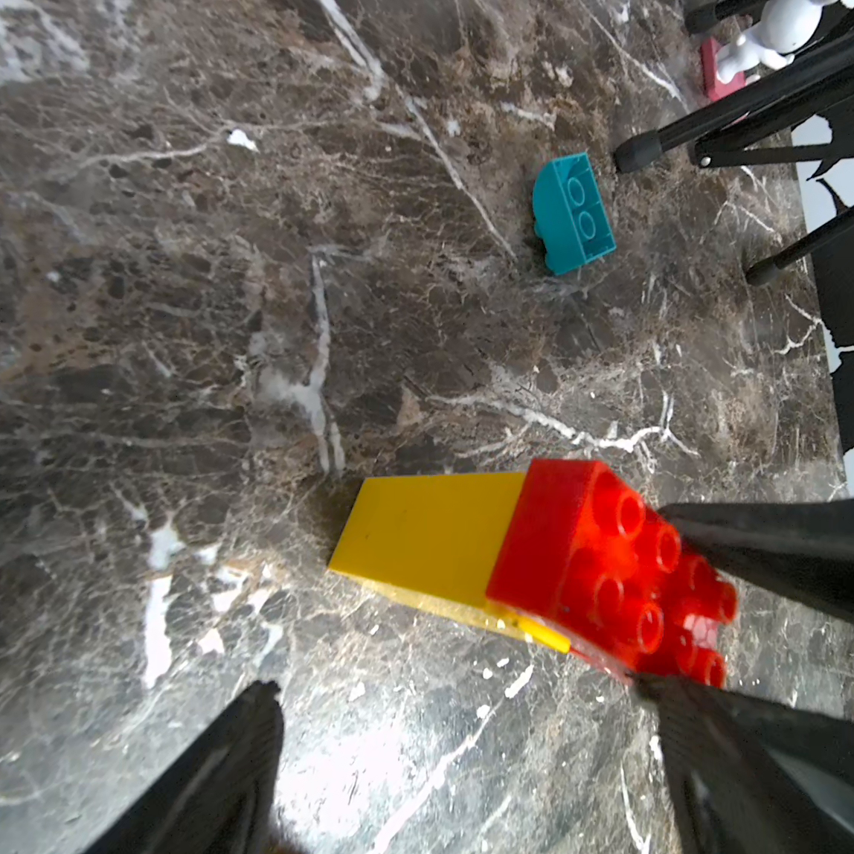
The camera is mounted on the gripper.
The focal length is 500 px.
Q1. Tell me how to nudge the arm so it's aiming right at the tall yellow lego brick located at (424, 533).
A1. Left by 11 millimeters; up by 0 millimeters.

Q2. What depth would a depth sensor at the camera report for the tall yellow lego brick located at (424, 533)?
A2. Around 136 millimeters.

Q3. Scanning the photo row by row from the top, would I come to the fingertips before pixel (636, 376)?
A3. No.

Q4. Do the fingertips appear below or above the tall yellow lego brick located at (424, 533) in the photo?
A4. Below.

